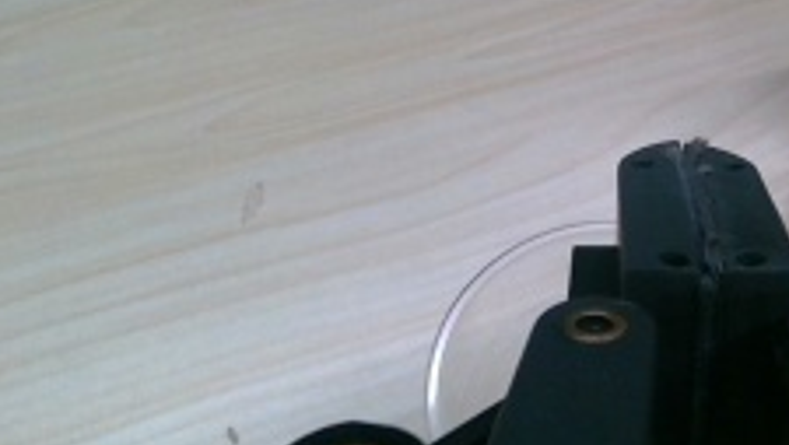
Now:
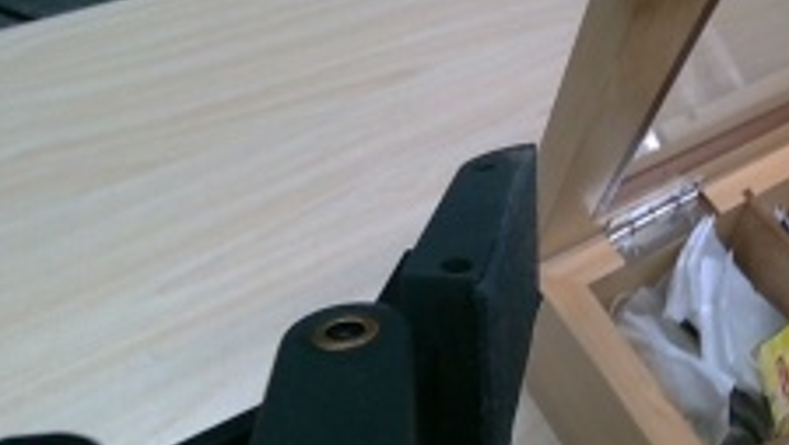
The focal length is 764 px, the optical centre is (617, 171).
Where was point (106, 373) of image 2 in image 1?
[429, 113]
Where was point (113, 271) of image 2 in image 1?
[428, 37]
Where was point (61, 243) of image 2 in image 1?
[383, 10]
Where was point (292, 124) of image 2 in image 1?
out of view
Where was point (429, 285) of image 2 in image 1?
on the gripper
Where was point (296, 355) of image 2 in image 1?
on the gripper
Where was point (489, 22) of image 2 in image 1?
out of view
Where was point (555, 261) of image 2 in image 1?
out of view
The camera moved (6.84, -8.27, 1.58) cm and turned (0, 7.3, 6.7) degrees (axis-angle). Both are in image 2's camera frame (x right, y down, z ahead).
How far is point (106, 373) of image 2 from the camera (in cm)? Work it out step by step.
Same point in image 1: (429, 113)
Lens distortion: small
Corrected for the turn = (429, 113) rotated by (0, -7.3, -6.7) degrees = (316, 140)
Parallax in y = 140 - 373 = -233 px
Pixels from centre = 140 - 171 = -31 px
Depth = (focal length · move down - pixels from centre · move ahead) / parallax = (764 · (-8.27) - (-31) · 1.58) / (-233) = (-6318.28 - (-48.98)) / (-233) = -6269.3 / (-233) = 26.9 cm
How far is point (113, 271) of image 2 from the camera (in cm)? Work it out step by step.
Same point in image 1: (428, 37)
Lens distortion: small
Corrected for the turn = (428, 37) rotated by (0, -7.3, -6.7) degrees = (306, 61)
Parallax in y = 61 - 271 = -210 px
Pixels from centre = 61 - 171 = -110 px
Depth = (focal length · move down - pixels from centre · move ahead) / parallax = (764 · (-8.27) - (-110) · 1.58) / (-210) = (-6318.28 - (-173.8)) / (-210) = -6144.48 / (-210) = 29.3 cm
